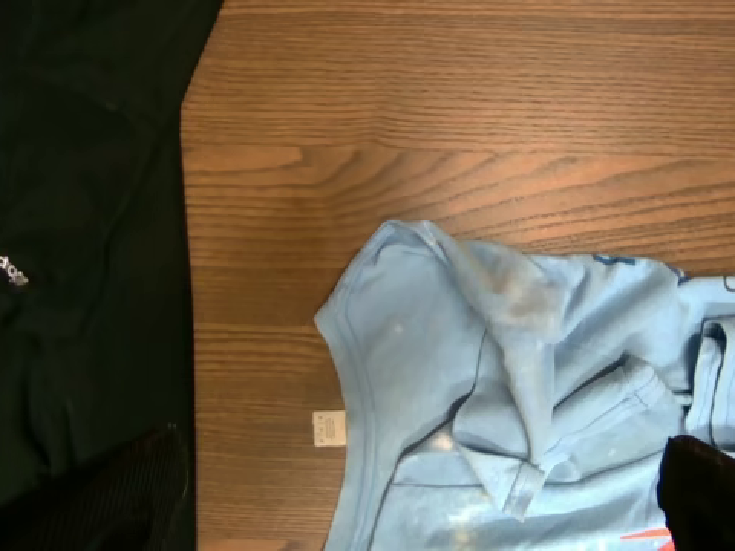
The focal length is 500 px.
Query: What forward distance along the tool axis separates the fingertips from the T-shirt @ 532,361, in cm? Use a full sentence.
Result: Along where the gripper points, the separation between its tips and the T-shirt @ 532,361 is 17.8 centimetres.
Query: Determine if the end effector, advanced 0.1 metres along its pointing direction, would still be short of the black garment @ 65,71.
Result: Yes.
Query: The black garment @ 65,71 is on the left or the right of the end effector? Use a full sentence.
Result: To line up with the black garment @ 65,71, the gripper must shift left.
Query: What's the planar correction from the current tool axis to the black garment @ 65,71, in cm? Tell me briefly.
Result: Go 23.3 centimetres left and 5.1 centimetres up.
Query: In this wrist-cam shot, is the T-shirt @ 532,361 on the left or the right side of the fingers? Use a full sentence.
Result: Relative to my fingers, the T-shirt @ 532,361 is on my right.
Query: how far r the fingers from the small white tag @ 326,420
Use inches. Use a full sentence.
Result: Measured at the fingertips, my distance to the small white tag @ 326,420 is 10.9 inches.
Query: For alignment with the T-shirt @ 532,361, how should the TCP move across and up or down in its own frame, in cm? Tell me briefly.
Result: Go 6.5 centimetres right and 10.7 centimetres down.
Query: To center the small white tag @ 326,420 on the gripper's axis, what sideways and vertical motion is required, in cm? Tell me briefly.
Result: The gripper should go 7.0 centimetres left and 17.6 centimetres down.
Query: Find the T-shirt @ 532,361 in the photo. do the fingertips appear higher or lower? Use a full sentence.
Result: The fingertips are lower in the photo.
